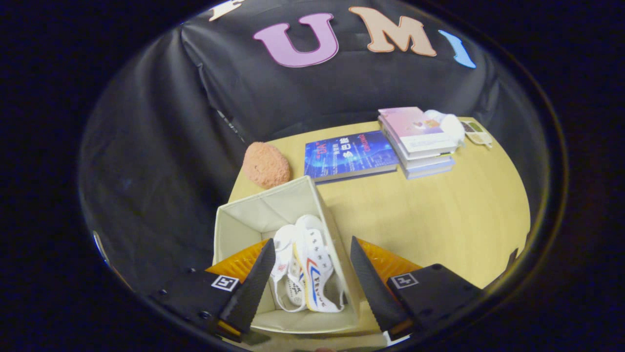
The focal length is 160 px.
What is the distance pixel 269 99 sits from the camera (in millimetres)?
599

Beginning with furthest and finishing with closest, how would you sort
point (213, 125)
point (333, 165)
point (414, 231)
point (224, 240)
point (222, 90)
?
point (213, 125)
point (222, 90)
point (333, 165)
point (414, 231)
point (224, 240)

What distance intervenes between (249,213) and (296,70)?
2.013ft

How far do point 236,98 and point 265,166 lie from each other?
0.459 metres

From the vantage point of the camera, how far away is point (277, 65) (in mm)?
460

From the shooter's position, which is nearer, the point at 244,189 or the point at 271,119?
the point at 244,189

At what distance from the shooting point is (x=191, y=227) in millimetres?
502

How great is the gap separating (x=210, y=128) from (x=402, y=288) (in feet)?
2.689

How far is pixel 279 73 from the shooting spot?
0.491 metres

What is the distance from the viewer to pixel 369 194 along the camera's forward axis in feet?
1.255

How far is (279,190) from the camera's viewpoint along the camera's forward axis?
25.9cm

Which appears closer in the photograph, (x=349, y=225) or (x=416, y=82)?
(x=349, y=225)

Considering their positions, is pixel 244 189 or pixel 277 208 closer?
pixel 277 208

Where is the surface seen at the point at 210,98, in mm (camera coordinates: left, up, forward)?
(484, 440, 513)

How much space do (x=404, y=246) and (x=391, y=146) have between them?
309 millimetres

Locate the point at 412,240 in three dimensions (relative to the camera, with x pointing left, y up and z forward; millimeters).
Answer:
(-213, -148, 285)

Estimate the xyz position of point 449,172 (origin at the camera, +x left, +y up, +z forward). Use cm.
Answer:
(-39.1, 3.1, 34.8)

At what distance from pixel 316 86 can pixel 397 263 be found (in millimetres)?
698

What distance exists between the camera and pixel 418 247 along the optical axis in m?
0.271

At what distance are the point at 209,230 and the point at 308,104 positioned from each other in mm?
805

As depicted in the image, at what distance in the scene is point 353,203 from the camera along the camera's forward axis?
14.93 inches

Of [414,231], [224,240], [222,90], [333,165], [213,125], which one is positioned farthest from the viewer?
[213,125]

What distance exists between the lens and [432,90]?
1.462 ft
